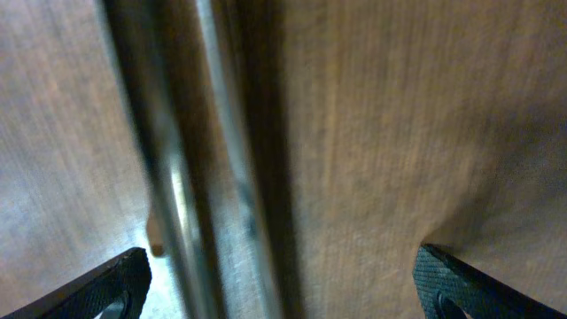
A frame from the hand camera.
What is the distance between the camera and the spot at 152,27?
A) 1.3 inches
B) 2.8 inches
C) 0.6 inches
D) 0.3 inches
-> B
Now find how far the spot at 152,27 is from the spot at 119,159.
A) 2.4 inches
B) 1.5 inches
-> B
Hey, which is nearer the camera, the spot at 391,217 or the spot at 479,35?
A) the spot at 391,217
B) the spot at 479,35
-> B
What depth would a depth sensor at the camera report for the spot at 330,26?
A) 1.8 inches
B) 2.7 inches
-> B
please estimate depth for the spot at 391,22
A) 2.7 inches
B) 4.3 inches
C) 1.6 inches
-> A
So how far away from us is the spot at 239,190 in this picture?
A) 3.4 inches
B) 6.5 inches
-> A
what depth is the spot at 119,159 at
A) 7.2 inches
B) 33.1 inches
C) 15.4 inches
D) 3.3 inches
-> D
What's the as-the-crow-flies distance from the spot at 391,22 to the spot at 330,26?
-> 0.6 inches
